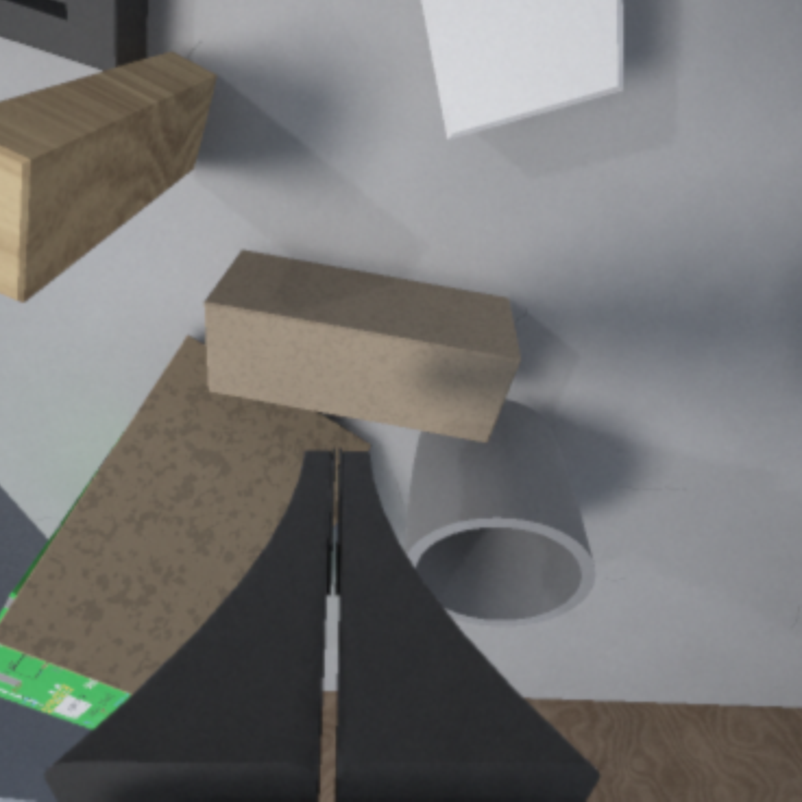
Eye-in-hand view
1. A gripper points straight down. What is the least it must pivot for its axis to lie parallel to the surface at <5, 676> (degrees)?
Approximately 90°.
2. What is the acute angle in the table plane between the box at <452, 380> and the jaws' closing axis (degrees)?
Approximately 5°.
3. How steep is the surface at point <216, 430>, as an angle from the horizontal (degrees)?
Approximately 58°.
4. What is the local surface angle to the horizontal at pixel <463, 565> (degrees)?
Approximately 89°.
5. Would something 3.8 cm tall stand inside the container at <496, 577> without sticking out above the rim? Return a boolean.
True
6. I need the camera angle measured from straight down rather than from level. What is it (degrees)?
Approximately 40°.
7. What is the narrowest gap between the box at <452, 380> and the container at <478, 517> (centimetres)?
Approximately 0.9 cm.
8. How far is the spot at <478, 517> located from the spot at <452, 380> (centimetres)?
Approximately 4.3 cm.
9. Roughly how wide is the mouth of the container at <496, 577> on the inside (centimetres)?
Approximately 5.5 cm.
